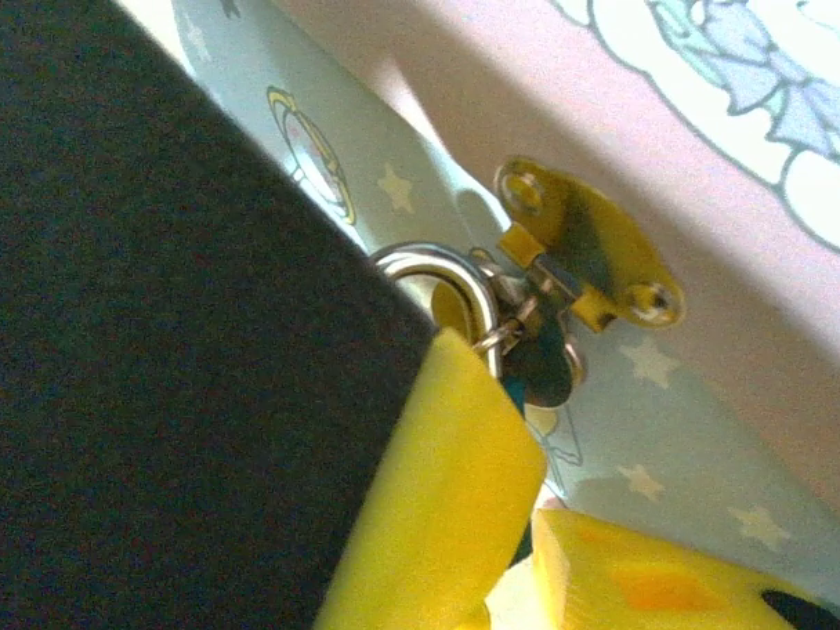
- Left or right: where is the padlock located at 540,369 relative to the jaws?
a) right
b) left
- a) right
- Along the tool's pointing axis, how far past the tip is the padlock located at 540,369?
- 7 mm
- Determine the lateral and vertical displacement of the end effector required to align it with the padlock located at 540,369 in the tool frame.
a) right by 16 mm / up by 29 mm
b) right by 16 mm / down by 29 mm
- a) right by 16 mm / up by 29 mm
